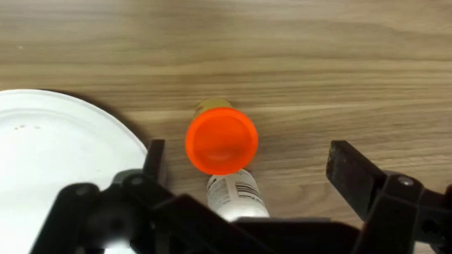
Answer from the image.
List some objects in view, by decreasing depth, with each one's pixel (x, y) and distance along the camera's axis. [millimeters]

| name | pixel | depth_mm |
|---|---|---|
| white bottle | [233, 196] | 238 |
| orange-capped bottle | [220, 139] | 217 |

